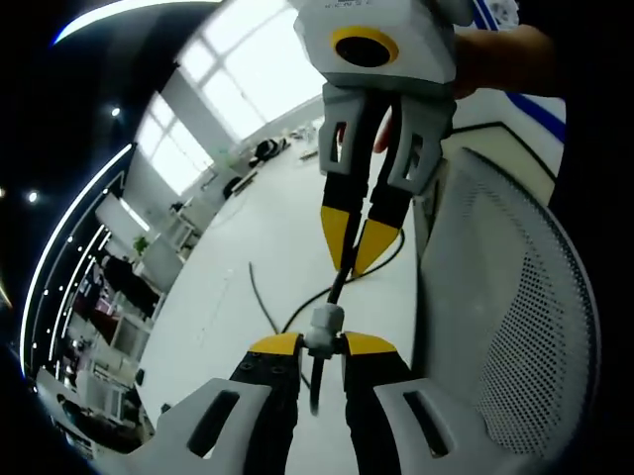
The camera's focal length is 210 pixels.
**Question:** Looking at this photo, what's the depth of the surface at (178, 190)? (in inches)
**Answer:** about 127.2 in

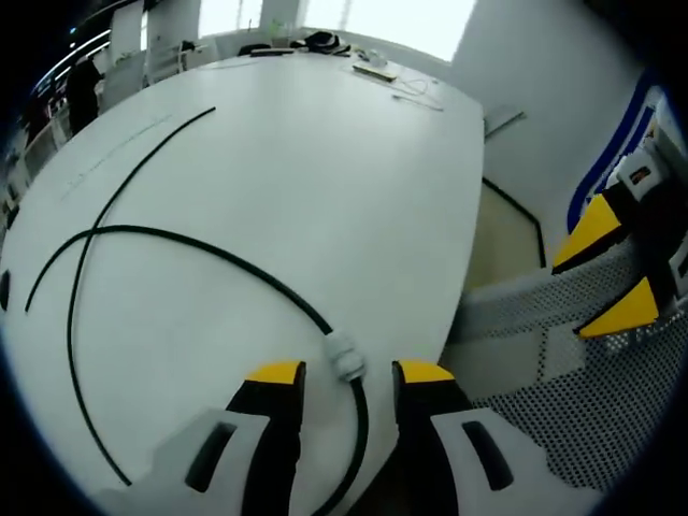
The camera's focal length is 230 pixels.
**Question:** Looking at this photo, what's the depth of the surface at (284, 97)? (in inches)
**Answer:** about 13.9 in

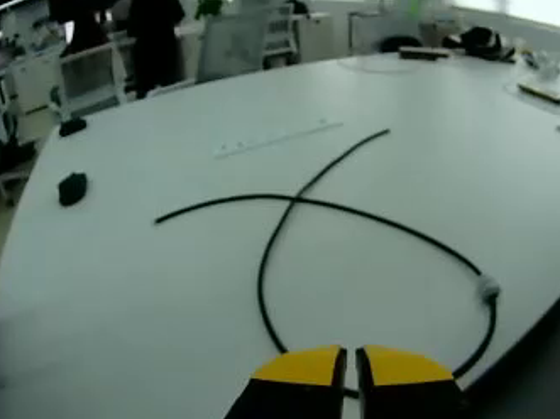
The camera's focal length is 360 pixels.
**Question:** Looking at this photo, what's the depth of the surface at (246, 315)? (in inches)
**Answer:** about 11.8 in

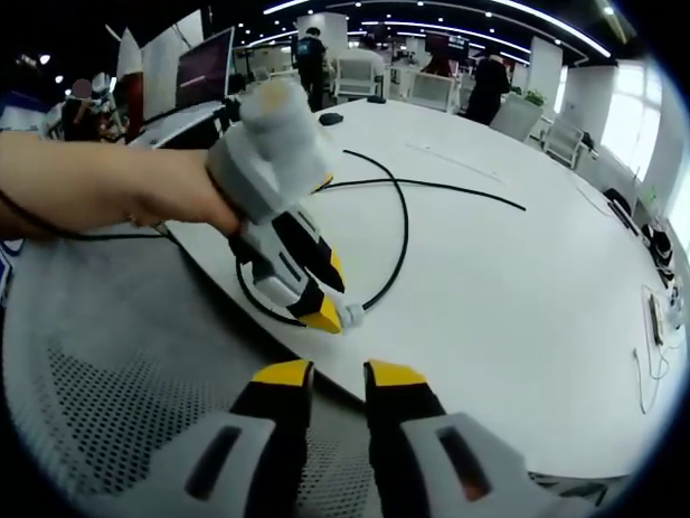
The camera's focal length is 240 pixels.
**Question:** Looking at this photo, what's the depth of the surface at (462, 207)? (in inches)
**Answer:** about 15.4 in

